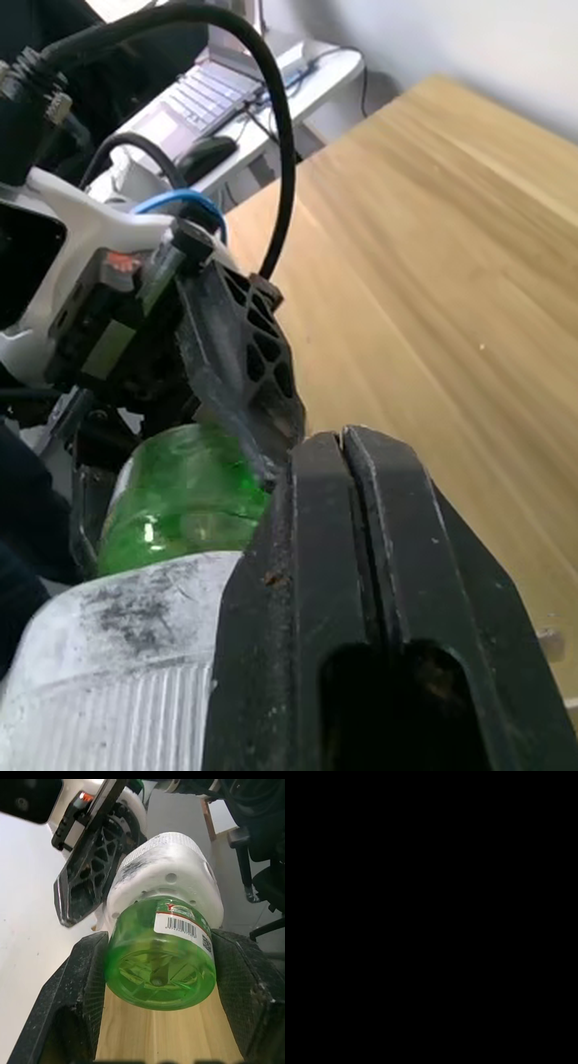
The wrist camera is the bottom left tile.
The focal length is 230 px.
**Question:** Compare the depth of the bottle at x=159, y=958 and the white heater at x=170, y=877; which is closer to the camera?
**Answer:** The bottle.

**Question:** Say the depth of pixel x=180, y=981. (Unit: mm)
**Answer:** Approx. 88 mm.

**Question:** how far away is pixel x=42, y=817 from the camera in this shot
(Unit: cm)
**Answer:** Approx. 15.5 cm.

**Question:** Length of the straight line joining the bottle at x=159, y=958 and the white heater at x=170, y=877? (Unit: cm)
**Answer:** Approx. 3.8 cm.

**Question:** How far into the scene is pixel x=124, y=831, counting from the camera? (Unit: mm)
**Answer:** Approx. 157 mm.

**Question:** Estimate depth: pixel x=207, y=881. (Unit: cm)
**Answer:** Approx. 10.3 cm.

